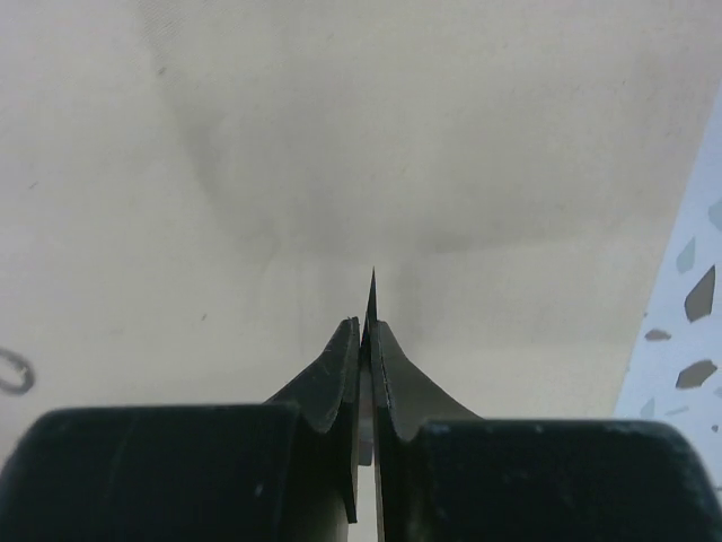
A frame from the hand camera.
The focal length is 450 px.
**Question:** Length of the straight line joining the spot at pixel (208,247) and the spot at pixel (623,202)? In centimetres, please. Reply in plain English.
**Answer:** Straight-line distance, the spot at pixel (208,247) to the spot at pixel (623,202): 15.9 cm.

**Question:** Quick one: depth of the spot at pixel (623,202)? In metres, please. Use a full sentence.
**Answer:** The camera sees the spot at pixel (623,202) at a depth of 0.162 m.

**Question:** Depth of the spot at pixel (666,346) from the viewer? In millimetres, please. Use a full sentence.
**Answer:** The estimated depth of the spot at pixel (666,346) from the camera is 197 mm.

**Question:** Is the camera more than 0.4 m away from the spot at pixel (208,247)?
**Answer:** No.

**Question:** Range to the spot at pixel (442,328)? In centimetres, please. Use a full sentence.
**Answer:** The camera is separated from the spot at pixel (442,328) by 19.4 cm.

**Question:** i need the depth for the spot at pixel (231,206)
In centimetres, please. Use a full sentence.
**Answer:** Along the camera's viewing axis, the spot at pixel (231,206) is 16.8 cm out.

